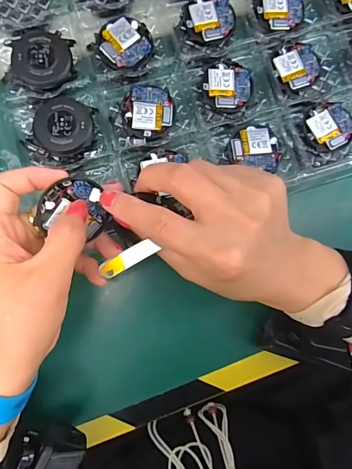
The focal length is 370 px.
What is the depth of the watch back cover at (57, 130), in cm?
28.2
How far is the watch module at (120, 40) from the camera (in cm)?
29.6
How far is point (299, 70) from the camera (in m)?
0.30
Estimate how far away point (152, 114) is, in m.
0.29
